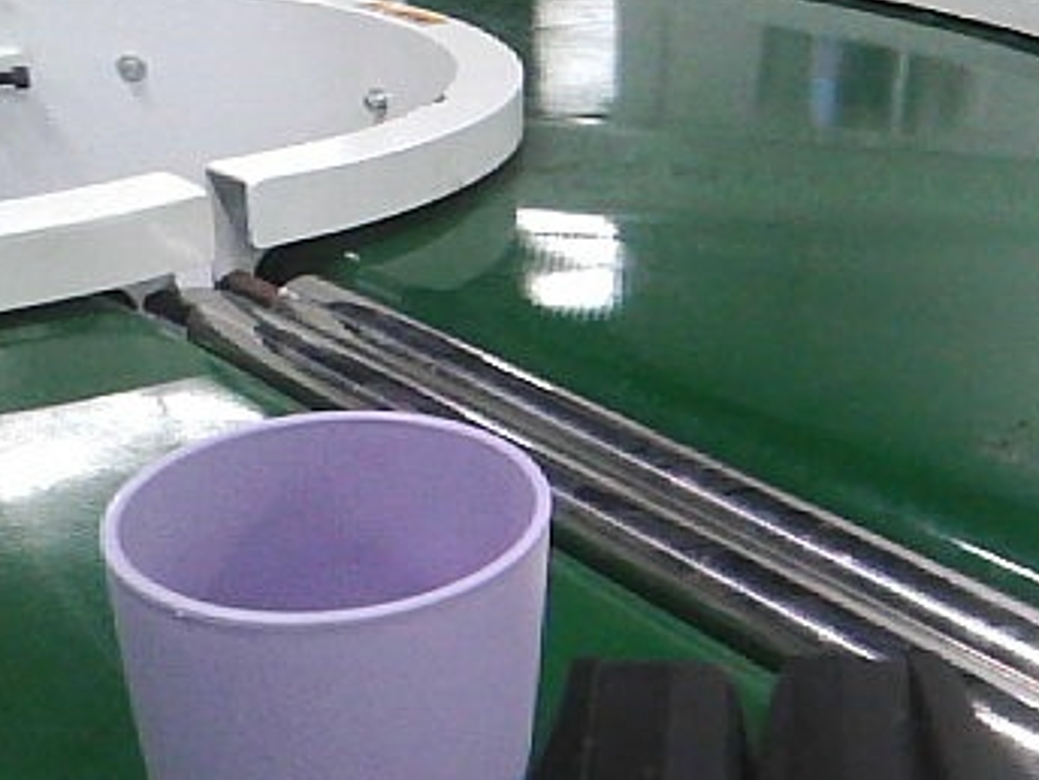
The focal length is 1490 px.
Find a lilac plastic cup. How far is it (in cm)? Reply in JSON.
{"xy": [327, 575], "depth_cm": 30.9}
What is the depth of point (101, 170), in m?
1.077
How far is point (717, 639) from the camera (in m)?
0.429
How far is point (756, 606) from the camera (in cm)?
43.4
